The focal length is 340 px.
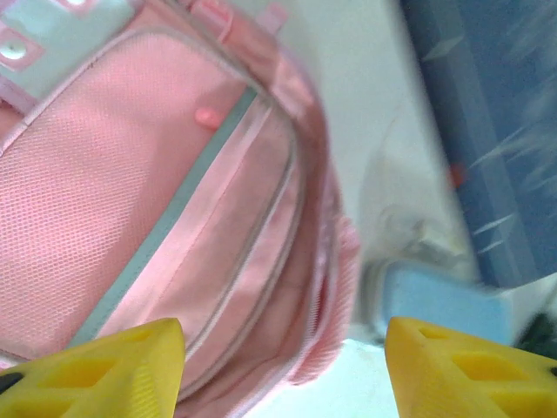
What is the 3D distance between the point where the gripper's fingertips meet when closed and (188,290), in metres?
0.120

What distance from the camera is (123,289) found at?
0.609ft

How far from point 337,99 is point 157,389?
14.89 inches

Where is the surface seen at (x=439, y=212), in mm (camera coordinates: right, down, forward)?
(200, 6, 426)

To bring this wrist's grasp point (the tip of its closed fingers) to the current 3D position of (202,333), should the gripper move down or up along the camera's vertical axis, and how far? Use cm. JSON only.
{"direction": "down", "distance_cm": 3.6}

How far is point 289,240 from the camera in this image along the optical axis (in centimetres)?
24.7

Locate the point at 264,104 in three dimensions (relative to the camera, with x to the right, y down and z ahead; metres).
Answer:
(-0.011, -0.077, 0.252)

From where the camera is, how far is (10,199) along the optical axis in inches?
7.12

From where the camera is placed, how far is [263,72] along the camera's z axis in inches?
11.39

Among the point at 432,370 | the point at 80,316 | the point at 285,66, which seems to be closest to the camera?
the point at 432,370

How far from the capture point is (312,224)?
0.256 m

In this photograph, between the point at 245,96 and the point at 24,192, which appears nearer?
the point at 24,192

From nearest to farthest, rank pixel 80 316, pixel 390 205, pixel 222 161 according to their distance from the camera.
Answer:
pixel 80 316 < pixel 222 161 < pixel 390 205

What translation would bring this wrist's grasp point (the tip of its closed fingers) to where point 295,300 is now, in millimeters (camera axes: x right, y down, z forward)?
(10, 28, 143)

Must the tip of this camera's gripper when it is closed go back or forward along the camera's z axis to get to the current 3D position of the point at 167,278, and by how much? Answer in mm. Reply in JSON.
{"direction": "forward", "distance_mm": 105}

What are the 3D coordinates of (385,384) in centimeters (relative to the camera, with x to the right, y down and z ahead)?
(10.2, 16.8, 32.5)

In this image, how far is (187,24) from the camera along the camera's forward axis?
26.4 cm

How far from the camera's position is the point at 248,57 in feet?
0.930

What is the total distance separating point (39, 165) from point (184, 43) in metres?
0.134

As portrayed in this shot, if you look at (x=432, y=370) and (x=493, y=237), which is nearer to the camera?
(x=432, y=370)

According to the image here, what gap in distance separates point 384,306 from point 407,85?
315 mm

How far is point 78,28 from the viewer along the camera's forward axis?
0.229m

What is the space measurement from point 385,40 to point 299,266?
387mm

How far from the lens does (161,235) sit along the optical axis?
199 mm

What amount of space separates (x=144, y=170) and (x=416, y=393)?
0.189 m

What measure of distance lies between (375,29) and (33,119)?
43.9 cm

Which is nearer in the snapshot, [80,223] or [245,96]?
[80,223]
